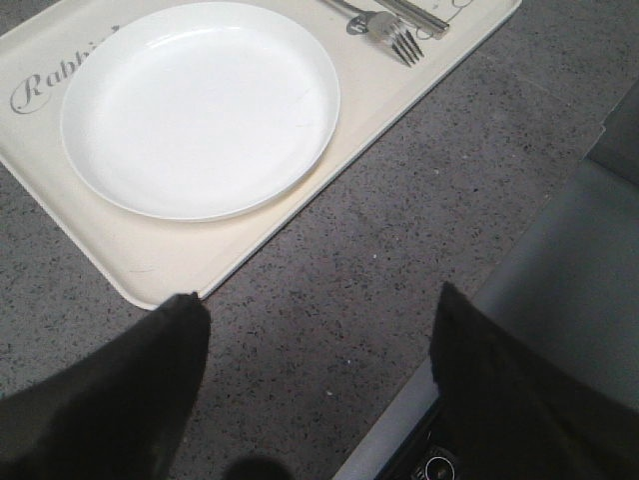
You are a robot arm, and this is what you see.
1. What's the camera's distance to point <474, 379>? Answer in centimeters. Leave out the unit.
9.4
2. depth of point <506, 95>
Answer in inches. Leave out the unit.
14.0
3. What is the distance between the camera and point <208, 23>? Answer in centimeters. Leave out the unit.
37.4
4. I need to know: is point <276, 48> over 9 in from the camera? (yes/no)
yes
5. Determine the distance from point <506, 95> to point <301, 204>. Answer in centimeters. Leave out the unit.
17.3
